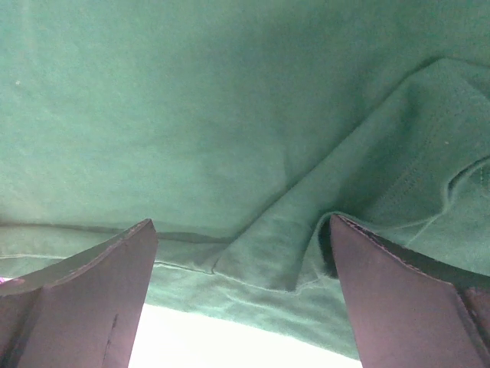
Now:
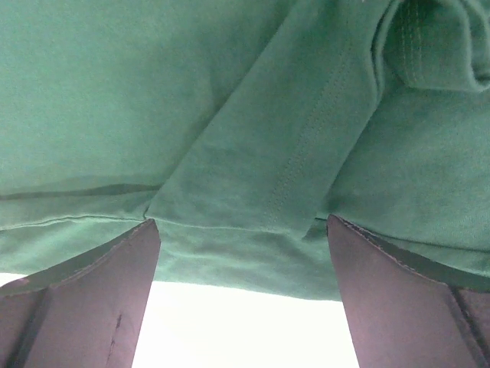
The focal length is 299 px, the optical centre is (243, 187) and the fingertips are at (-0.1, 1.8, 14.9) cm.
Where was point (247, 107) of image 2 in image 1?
[317, 191]
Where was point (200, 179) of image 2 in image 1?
[266, 246]
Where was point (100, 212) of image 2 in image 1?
[173, 261]
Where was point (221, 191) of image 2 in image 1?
[284, 258]
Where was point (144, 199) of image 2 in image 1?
[213, 253]
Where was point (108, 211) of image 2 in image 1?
[179, 261]
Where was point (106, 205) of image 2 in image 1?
[177, 253]
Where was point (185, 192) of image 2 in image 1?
[251, 256]
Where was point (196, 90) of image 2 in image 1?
[269, 167]
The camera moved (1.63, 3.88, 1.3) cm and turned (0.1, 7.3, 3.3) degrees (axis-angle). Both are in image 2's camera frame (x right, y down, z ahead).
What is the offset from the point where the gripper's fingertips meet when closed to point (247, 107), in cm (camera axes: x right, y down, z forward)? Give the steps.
In image 1: (317, 191)
Lens distortion: small
With the camera's turn undone = (317, 191) rotated by (-0.1, -7.3, -3.3) degrees = (278, 188)
Parallax in y = 188 - 107 = 81 px
Pixels from centre = 188 - 187 = 1 px
Depth = (focal length * move down - pixels from centre * move ahead) / parallax = (299 * 3.88 - 1 * 1.3) / 81 = (1160.12 - 1.3) / 81 = 1158.82 / 81 = 14.3 cm
Right of the camera = (x - centre x) * depth / focal length = (247 - 243) * 14.3 / 299 = 0.2 cm
Down from the camera = (y - centre y) * depth / focal length = (107 - 187) * 14.3 / 299 = -3.8 cm
From the fingertips = (right, down, depth) - fingertips = (0.2, -3.8, 14.3) - (-0.1, 1.8, 14.9) = (0.3, -5.6, -0.6) cm
Between the fingers? no
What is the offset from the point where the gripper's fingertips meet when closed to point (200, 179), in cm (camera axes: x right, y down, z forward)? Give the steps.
In image 1: (266, 246)
Lens distortion: small
With the camera's turn undone = (266, 246) rotated by (-0.1, -7.3, -3.3) degrees = (231, 246)
Parallax in y = 246 - 179 = 67 px
Pixels from centre = 246 - 187 = 59 px
Depth = (focal length * move down - pixels from centre * move ahead) / parallax = (299 * 3.88 - 59 * 1.3) / 67 = (1160.12 - 76.7) / 67 = 1083.42 / 67 = 16.2 cm
Right of the camera = (x - centre x) * depth / focal length = (200 - 243) * 16.2 / 299 = -2.3 cm
Down from the camera = (y - centre y) * depth / focal length = (179 - 187) * 16.2 / 299 = -0.4 cm
From the fingertips = (right, down, depth) - fingertips = (-2.3, -0.4, 16.2) - (-0.1, 1.8, 14.9) = (-2.2, -2.2, 1.3) cm
Between the fingers? no
